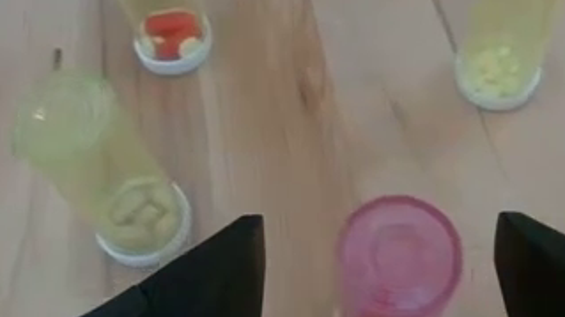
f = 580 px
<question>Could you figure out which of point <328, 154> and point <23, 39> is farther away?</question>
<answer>point <23, 39></answer>
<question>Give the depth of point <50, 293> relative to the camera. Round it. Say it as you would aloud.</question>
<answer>seventeen centimetres</answer>
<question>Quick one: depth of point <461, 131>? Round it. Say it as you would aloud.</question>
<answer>eighteen centimetres</answer>
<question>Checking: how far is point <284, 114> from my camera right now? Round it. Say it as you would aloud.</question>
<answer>nineteen centimetres</answer>
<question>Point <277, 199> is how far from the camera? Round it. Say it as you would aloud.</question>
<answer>seventeen centimetres</answer>
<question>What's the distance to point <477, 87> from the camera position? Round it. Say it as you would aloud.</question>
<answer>eighteen centimetres</answer>
